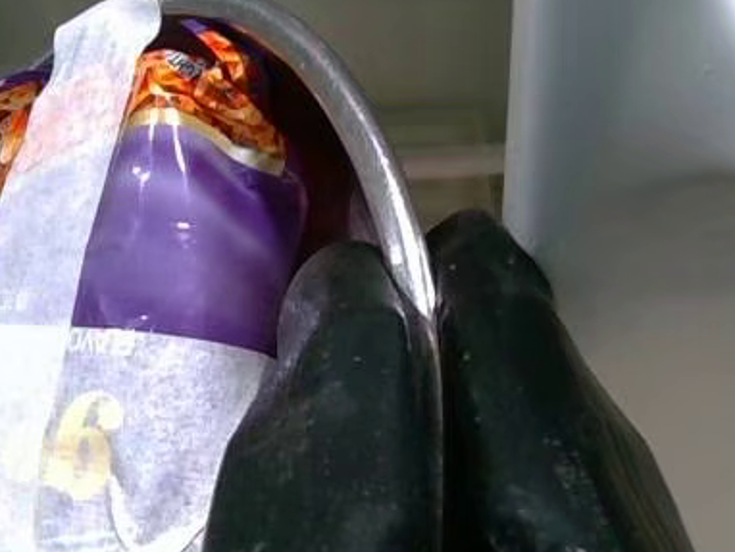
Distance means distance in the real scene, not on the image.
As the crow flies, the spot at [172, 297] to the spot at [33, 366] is 3 cm.
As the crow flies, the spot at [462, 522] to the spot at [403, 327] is 2 cm.
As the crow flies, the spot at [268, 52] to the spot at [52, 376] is 6 cm.
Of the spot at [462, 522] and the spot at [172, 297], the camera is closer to the spot at [462, 522].
